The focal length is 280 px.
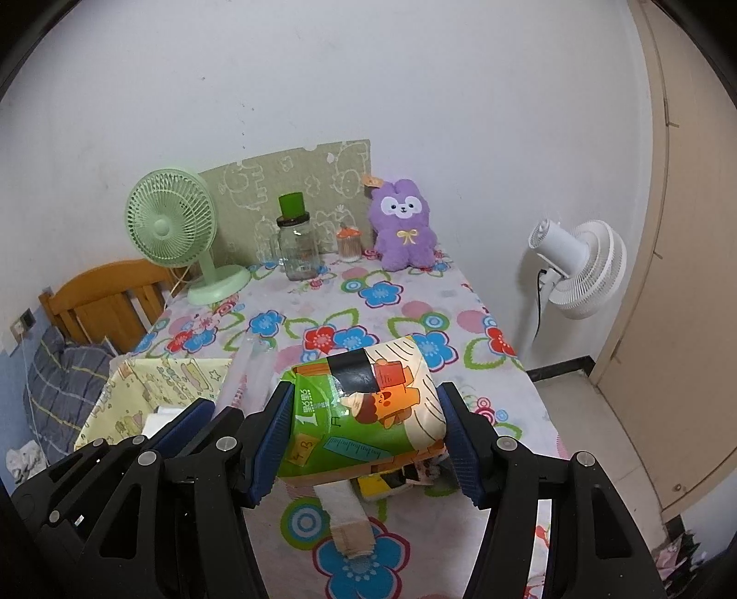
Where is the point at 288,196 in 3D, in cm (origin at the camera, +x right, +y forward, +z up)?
(-15.7, 52.3, 24.2)

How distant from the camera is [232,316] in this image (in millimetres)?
521

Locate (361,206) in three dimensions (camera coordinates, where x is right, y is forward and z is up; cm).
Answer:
(-1.2, 66.8, 27.0)

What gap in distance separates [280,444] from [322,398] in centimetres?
2.7

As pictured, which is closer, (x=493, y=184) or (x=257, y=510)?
(x=257, y=510)

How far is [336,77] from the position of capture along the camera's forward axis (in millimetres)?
473

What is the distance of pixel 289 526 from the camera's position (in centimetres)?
20.9

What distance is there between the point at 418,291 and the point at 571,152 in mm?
670

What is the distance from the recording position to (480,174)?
24.67 inches

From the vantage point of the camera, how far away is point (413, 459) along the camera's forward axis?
101 millimetres

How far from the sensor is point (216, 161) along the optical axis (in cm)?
55.7

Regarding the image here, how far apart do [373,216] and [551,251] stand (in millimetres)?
444

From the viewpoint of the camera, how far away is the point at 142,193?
37.7 cm

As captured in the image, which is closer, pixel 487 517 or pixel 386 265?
pixel 487 517

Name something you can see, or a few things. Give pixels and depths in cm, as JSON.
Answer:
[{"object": "flowery table", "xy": [415, 300], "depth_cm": 50.2}]

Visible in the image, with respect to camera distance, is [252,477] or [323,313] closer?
[252,477]

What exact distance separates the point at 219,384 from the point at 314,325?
213 mm

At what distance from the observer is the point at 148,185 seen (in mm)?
375
